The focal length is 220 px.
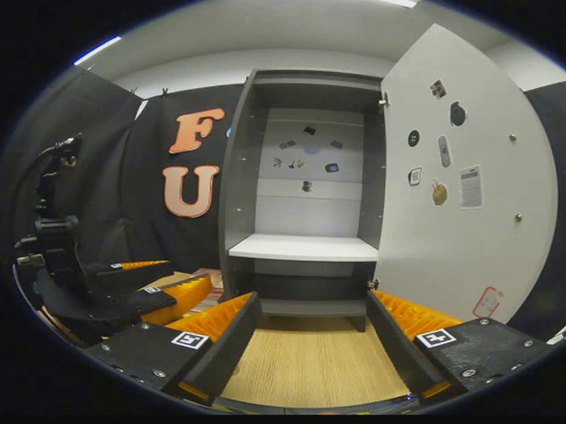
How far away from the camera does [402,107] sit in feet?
1.18

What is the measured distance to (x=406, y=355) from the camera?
0.197 feet

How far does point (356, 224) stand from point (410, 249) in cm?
43.6

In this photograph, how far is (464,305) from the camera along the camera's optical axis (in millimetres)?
167

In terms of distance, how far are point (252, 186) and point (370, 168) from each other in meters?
0.39

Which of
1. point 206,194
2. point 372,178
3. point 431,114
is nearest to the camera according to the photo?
point 431,114

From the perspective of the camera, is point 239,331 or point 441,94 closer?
point 239,331

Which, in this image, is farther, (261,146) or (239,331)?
(261,146)

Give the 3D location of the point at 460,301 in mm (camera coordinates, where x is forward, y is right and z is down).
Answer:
(178, 215, 128)

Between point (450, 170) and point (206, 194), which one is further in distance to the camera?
point (206, 194)

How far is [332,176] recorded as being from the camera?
77.5 cm

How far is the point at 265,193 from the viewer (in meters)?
0.78

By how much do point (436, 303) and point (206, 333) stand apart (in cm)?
30.7

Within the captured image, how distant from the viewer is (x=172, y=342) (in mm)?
68

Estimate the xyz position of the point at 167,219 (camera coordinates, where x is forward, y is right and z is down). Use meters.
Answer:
(0.987, -0.591, 0.042)

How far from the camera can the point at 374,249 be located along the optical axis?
54.5cm

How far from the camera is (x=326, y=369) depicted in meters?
0.35

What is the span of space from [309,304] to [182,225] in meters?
0.74

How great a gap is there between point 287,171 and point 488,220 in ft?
2.25

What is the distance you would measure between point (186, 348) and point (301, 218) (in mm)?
722

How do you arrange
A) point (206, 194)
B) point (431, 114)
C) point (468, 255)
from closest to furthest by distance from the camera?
point (468, 255), point (431, 114), point (206, 194)

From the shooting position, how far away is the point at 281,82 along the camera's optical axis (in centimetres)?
54.4

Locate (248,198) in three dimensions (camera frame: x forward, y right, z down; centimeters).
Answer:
(66.2, -10.8, -4.7)
